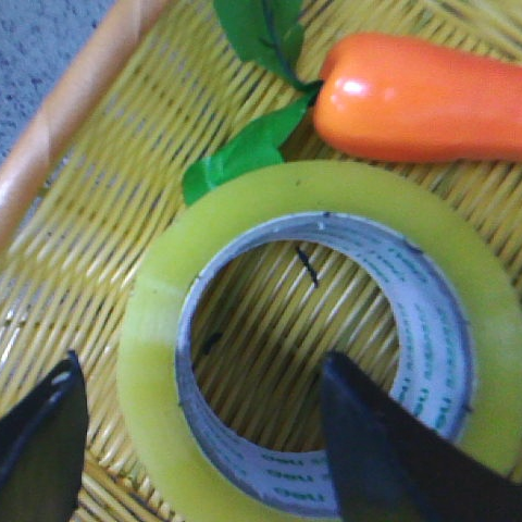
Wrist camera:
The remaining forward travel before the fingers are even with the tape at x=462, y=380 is 26 mm.
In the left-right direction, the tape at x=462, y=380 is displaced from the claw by 72 mm right.
